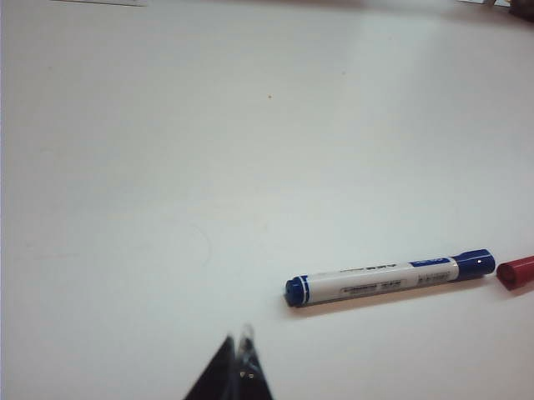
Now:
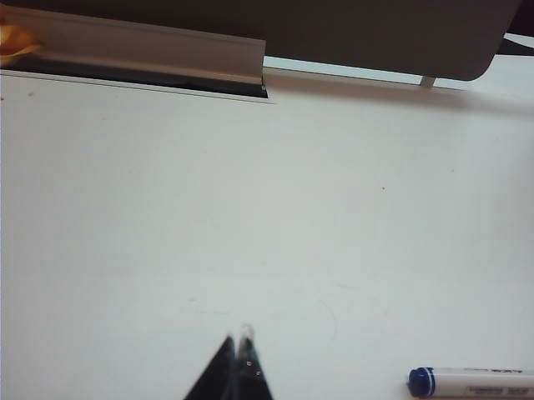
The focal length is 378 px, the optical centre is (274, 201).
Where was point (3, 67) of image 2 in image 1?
out of view
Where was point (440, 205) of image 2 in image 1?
[328, 110]
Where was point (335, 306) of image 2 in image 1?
[211, 228]
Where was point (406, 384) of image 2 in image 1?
[283, 296]
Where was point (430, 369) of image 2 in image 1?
[305, 277]
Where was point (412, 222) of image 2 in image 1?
[299, 131]
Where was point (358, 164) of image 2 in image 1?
[243, 72]
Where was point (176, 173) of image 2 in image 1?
[12, 96]
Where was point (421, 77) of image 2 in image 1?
out of view
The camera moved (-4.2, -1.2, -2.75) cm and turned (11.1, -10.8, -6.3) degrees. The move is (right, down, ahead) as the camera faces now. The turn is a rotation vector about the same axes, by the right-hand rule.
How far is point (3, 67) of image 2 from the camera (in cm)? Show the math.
Same point in image 1: out of view, so can't triangulate
Estimated depth ≈ 49.4 cm
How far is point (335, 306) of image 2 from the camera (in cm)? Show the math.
Same point in image 1: (211, 228)
Lens distortion: small
With the camera's turn undone = (211, 228) rotated by (-11.1, 10.8, 6.3) degrees = (275, 299)
Parallax in x = 275 - 335 = -60 px
Pixels from centre = 275 - 274 = 1 px
Depth = (focal length · move right - pixels from centre · move ahead) / parallax = (378 · (-4.2) - 1 · (-2.75)) / (-60) = (-1587.6 - (-2.75)) / (-60) = -1584.85 / (-60) = 26.4 cm
